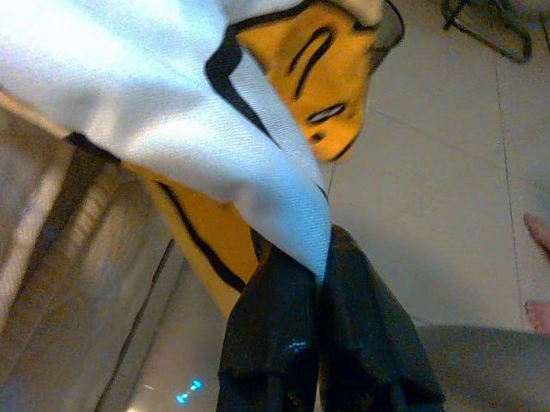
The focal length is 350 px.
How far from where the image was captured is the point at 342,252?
0.072 metres

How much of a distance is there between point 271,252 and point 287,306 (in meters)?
0.013

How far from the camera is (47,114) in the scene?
0.223 feet

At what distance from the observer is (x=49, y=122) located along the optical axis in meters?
0.070

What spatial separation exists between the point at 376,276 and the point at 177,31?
6.4 cm

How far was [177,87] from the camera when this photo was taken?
65 mm

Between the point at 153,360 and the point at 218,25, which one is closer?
the point at 218,25

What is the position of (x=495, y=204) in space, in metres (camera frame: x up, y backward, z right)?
(0.011, -0.973, 0.613)

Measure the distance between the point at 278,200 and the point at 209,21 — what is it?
43 millimetres

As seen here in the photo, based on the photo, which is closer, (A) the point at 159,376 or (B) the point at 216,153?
(B) the point at 216,153

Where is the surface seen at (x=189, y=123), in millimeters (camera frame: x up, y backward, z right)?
(16, -64, -16)

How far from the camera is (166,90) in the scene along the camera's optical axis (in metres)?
0.065

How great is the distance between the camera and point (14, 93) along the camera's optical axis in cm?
6.6

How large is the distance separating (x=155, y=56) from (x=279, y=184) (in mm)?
34

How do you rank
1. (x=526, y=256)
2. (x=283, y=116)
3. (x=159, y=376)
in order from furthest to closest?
(x=526, y=256), (x=159, y=376), (x=283, y=116)

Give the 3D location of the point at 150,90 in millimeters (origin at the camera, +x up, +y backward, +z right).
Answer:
(22, -64, -23)

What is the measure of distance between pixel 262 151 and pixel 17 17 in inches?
1.94

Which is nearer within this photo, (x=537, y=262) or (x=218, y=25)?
(x=218, y=25)

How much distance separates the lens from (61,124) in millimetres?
69

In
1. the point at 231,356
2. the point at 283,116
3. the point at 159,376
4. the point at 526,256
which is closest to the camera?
the point at 231,356

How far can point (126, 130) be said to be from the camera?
0.216 ft

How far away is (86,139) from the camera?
0.227 ft

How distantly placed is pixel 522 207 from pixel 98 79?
1201 mm
